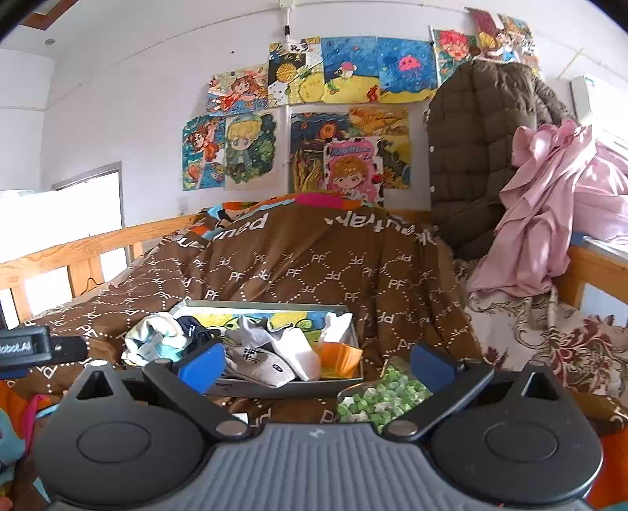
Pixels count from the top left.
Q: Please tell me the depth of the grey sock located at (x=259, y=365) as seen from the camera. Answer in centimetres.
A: 35.6 centimetres.
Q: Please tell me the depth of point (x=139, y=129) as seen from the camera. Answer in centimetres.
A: 128.2 centimetres.
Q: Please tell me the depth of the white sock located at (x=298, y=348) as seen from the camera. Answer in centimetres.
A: 39.7 centimetres.
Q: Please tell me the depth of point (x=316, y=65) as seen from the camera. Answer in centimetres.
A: 108.1 centimetres.
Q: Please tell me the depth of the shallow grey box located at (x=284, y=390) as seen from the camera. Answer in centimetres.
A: 35.3 centimetres.
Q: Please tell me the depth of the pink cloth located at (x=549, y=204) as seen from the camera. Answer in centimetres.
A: 41.2 centimetres.
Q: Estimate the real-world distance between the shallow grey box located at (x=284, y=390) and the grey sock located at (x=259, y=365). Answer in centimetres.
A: 4.6 centimetres.
